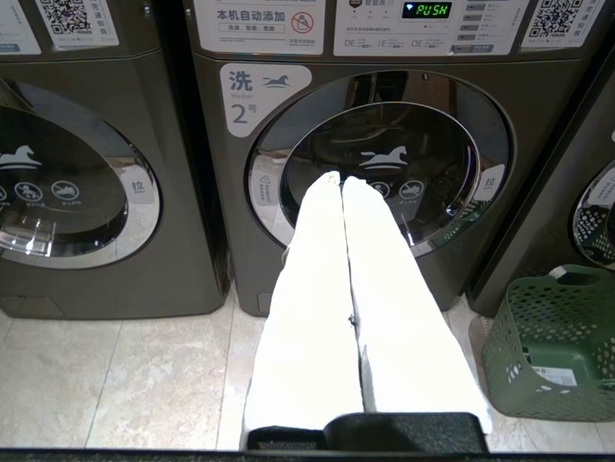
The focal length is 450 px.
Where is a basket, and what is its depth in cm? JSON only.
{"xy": [586, 345], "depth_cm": 129.0}
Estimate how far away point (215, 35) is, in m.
0.693
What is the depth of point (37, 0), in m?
0.643
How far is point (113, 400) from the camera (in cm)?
123.3
